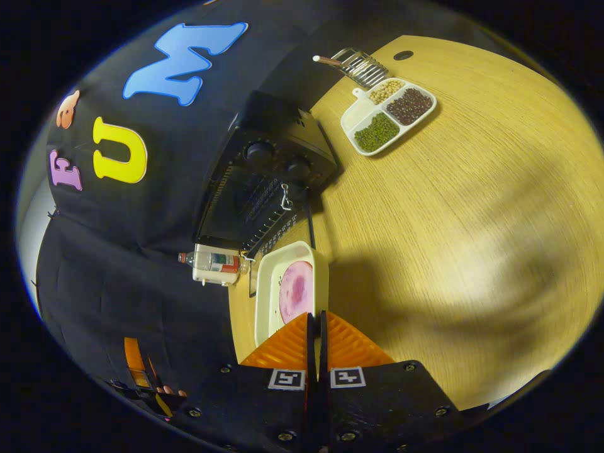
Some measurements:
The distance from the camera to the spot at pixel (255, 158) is 25.7 cm.
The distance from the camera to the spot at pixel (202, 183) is 72.0 cm.
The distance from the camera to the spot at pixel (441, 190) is 17.4 cm.
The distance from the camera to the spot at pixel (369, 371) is 5.9 cm.
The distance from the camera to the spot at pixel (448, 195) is 16.7 cm.
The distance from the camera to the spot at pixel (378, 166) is 25.8 cm.
